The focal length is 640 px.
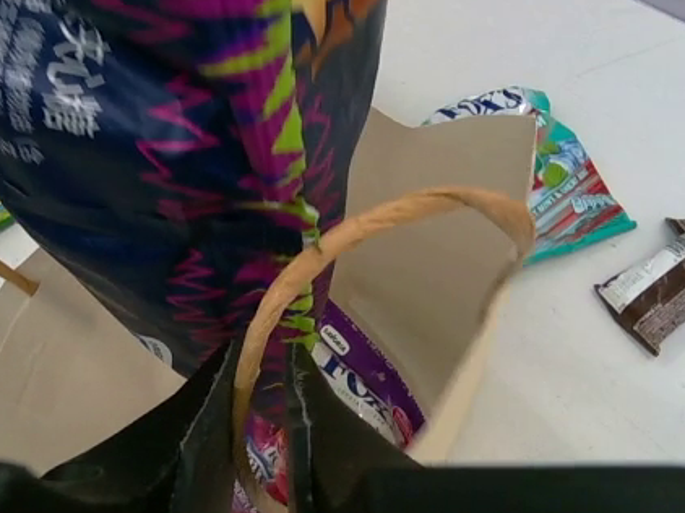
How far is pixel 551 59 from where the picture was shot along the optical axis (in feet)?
1.902

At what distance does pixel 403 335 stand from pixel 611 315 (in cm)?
15.2

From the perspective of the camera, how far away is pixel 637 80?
55.7 cm

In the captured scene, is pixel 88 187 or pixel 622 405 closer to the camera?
pixel 88 187

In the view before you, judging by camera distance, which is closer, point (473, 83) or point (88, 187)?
point (88, 187)

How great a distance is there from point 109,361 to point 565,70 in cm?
45.3

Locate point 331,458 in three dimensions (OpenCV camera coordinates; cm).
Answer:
(-0.1, 2.6, 8.0)

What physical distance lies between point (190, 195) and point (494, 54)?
53.3 centimetres

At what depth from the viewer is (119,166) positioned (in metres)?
0.103

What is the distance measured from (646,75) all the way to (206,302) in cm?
52.9

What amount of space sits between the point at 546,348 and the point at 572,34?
0.299 m

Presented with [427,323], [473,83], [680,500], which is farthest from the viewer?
[473,83]

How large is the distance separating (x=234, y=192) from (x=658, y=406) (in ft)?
1.327

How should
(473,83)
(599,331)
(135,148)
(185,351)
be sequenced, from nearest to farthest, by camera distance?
(135,148)
(185,351)
(599,331)
(473,83)

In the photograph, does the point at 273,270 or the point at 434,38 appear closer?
the point at 273,270

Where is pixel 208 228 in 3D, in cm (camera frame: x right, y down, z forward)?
(-2.6, -0.5, 12.1)

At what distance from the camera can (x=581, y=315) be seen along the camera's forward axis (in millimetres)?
465

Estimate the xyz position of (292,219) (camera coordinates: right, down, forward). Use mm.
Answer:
(-10, -7, 125)

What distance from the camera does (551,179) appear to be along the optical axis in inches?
19.45

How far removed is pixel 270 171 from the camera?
0.112 metres

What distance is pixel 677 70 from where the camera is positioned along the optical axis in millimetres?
556

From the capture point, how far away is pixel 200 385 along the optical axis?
11.1 cm

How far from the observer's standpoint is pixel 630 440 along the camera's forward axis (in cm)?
42.1
